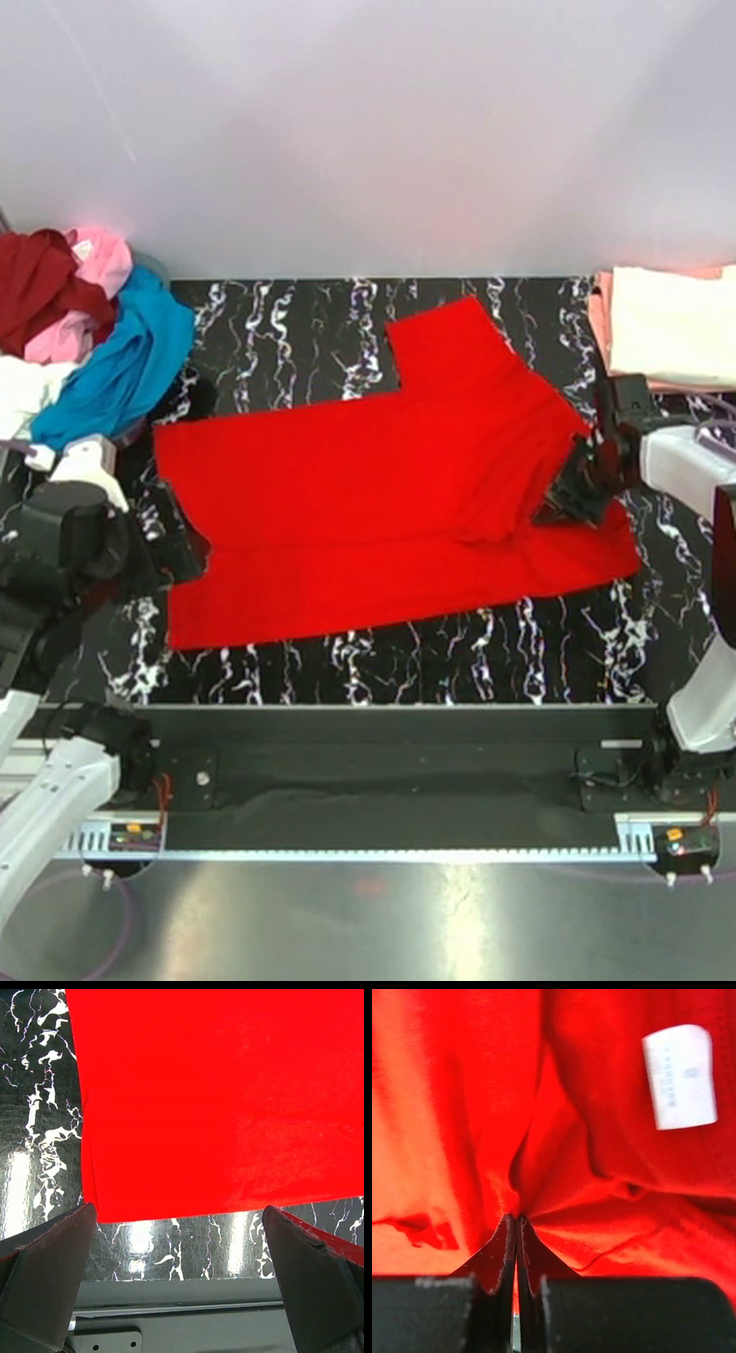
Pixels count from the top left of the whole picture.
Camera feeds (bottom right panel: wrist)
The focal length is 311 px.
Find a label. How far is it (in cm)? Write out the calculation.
Location: (680, 1077)
Edges: (675, 1026), (685, 1128)
Span in the image = √((685 - 675)² + (1128 - 1026)²) = 102 px
Real span ≈ 3.2 cm
Depth = focal length × real span / span in the image = 311 × 3.2 / 102 = 9.8 cm
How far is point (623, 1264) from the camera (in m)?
0.162
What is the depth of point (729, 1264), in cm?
13.2
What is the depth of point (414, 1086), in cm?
13.8
